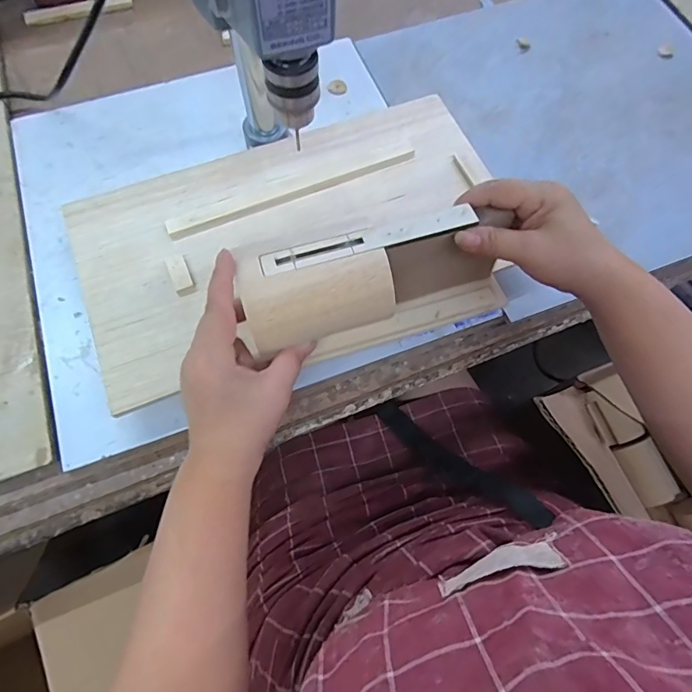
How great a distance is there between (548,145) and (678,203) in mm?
145

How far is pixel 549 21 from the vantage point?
1.815 ft

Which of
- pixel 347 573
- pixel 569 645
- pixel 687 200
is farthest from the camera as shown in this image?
pixel 687 200

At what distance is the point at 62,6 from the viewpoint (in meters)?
0.548

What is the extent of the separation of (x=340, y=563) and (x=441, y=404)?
0.707 ft

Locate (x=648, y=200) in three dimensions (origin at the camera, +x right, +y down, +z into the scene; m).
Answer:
(0.315, -0.151, 0.463)

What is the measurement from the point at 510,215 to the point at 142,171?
0.372 metres

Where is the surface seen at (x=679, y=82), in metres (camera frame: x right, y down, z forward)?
(0.385, -0.303, 0.513)

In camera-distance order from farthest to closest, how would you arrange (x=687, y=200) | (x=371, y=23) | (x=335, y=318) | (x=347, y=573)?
(x=371, y=23) → (x=687, y=200) → (x=347, y=573) → (x=335, y=318)

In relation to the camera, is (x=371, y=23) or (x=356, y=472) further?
(x=371, y=23)

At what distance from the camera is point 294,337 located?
30.0cm

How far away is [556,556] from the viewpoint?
22.7 centimetres

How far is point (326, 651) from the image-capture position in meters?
0.228

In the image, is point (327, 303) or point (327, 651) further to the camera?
point (327, 303)

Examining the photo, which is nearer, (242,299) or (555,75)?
(242,299)

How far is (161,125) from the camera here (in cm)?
48.8

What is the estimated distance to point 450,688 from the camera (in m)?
0.168

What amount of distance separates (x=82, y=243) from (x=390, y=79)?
0.382 meters

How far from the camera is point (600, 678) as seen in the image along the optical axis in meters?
0.145

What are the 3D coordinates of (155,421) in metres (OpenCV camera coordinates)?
(-0.162, 0.064, 0.378)

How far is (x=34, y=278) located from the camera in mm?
415

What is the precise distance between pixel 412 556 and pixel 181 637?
158 mm

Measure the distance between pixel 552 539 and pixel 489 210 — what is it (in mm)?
213
